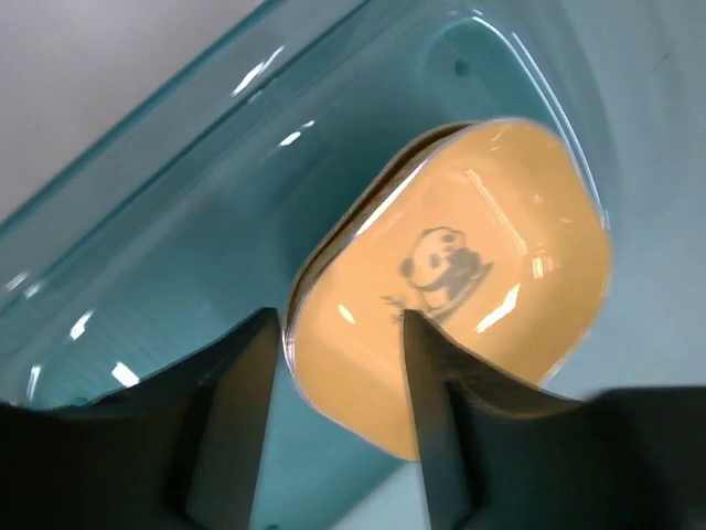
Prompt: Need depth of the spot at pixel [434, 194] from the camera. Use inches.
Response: 7.4 inches

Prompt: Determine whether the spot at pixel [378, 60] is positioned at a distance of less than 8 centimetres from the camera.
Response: No

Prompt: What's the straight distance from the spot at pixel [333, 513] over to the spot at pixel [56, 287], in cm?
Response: 19.2 centimetres

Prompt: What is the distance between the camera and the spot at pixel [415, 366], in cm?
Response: 11.9 centimetres

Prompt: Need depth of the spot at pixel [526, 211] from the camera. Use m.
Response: 0.195 metres

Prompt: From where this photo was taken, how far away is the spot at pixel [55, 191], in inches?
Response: 6.6 inches

